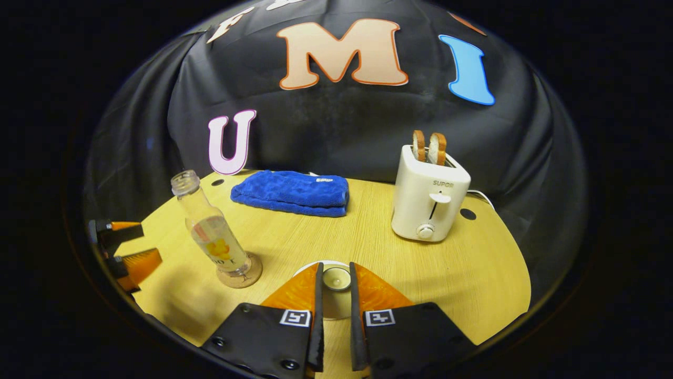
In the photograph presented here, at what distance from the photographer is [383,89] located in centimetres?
36.9

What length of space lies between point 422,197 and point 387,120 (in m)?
0.30

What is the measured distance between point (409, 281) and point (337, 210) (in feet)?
0.76

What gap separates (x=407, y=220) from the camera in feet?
0.94

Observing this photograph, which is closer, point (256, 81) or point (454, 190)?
point (454, 190)

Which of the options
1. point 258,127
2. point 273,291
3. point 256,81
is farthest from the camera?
point 258,127

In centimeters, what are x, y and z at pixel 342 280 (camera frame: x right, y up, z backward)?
(0.4, -7.8, -12.0)

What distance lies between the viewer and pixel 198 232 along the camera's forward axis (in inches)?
6.02

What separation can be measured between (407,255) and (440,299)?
0.388ft

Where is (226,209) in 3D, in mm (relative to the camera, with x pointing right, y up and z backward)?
(-309, -48, -399)

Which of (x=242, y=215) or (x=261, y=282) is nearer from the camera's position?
(x=261, y=282)

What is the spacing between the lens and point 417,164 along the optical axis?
25.8cm

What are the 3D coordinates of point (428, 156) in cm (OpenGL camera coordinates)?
(21.5, 10.2, -35.0)

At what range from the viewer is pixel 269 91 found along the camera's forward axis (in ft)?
1.42

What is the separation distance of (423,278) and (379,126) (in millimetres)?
442

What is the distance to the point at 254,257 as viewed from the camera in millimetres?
265

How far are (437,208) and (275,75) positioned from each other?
61.2 cm

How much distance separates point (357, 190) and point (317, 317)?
0.45 metres

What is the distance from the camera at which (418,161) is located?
269mm

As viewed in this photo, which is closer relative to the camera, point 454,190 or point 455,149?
point 454,190

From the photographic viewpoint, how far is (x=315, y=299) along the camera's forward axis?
86mm

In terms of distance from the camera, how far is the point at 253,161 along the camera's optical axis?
63.1 centimetres

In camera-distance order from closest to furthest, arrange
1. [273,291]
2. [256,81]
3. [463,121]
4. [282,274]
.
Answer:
1. [273,291]
2. [282,274]
3. [463,121]
4. [256,81]
